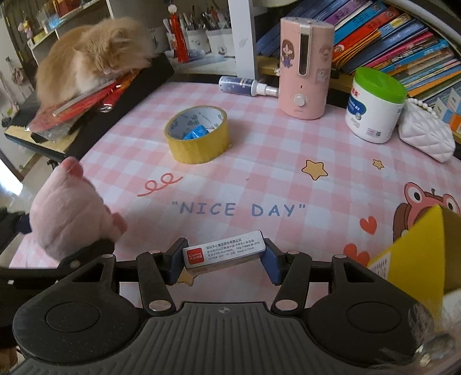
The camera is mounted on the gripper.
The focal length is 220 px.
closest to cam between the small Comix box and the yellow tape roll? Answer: The small Comix box.
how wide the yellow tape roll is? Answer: 0.083 meters.
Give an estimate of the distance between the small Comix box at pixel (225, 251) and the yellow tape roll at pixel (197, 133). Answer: 0.186 meters.
